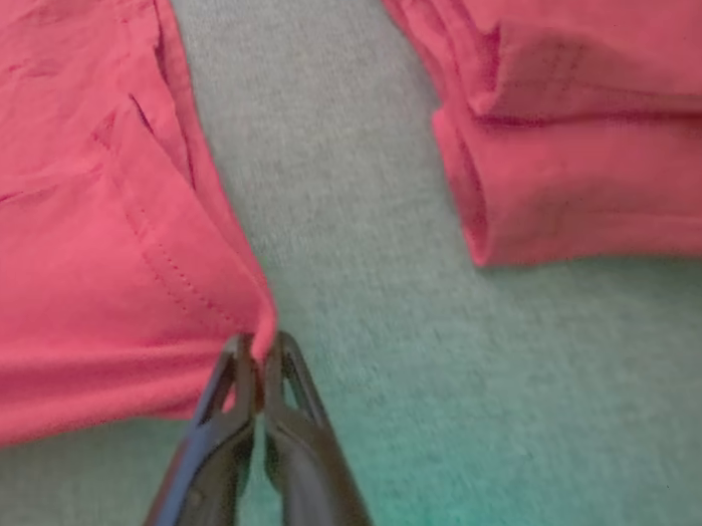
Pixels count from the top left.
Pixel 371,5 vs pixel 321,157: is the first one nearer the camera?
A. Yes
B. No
B. No
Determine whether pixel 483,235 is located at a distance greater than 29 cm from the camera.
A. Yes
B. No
B. No
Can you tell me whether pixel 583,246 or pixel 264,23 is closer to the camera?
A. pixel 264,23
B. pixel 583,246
B. pixel 583,246
